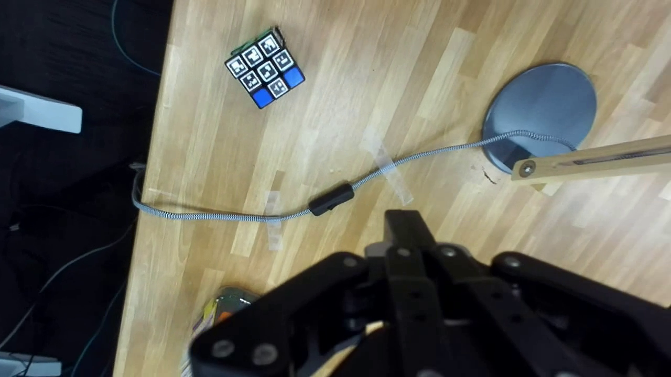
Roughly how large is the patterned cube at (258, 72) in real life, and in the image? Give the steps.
Real size ≈ 5.4 cm
Opposite edges: (241, 83), (289, 53)
Size in pixels = √((289 − 241)² + (83 − 53)²) = 57 px
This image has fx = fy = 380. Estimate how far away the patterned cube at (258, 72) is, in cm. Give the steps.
Depth = focal length × real size / size in pixels = 380 × 5.4 / 57 = 36.0 cm
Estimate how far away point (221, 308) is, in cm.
49.7
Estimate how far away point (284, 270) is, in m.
0.543
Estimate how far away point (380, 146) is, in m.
0.475
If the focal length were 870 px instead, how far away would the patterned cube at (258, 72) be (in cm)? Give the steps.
Depth = focal length × real size / size in pixels = 870 × 5.4 / 57 = 82.4 cm
